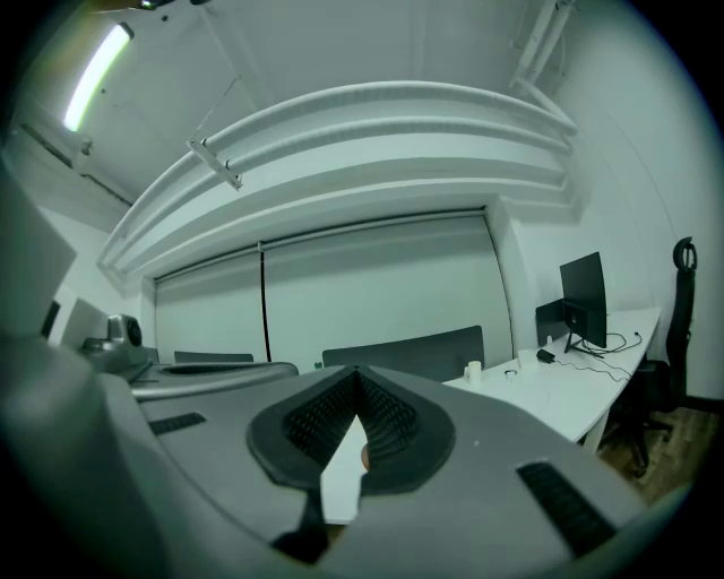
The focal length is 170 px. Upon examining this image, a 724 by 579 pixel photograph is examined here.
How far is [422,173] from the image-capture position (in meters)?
0.96

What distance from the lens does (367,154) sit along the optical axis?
893 mm

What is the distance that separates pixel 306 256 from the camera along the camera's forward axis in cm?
113.4

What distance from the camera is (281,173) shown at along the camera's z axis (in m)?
0.93

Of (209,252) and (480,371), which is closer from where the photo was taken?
(480,371)

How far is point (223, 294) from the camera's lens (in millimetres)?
1144

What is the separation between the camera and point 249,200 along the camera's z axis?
968mm

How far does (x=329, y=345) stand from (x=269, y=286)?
59.0 centimetres

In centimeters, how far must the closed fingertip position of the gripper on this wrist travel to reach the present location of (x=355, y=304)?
94.6

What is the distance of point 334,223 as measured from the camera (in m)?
1.10

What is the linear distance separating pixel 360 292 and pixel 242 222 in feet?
3.15

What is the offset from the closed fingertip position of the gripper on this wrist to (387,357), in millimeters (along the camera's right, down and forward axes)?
(122, 281, 637)

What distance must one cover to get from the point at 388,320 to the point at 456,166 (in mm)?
1109

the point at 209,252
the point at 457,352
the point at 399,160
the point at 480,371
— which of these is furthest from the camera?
the point at 209,252

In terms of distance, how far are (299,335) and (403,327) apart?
2.179ft

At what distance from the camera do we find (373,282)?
106.5 centimetres

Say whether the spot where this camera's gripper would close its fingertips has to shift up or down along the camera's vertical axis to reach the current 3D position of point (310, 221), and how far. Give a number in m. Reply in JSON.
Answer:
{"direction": "up", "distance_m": 0.466}

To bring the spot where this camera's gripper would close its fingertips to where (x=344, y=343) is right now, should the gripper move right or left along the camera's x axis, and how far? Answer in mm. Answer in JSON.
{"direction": "left", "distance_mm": 104}

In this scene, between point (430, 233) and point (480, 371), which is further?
point (430, 233)

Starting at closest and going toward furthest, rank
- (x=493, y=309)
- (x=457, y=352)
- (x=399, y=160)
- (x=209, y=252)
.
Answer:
(x=457, y=352) → (x=399, y=160) → (x=493, y=309) → (x=209, y=252)

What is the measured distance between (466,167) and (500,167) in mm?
288

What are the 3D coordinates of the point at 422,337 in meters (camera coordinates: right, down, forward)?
(0.278, 0.242, 0.746)

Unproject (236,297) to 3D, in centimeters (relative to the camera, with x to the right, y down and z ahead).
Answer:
(-95.9, 9.7, 113.3)

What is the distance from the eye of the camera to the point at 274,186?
0.91 m

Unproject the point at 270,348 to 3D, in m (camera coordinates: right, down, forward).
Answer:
(-0.627, 0.437, 1.050)

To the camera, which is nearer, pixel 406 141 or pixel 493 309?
pixel 406 141

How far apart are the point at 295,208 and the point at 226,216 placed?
1.955 ft
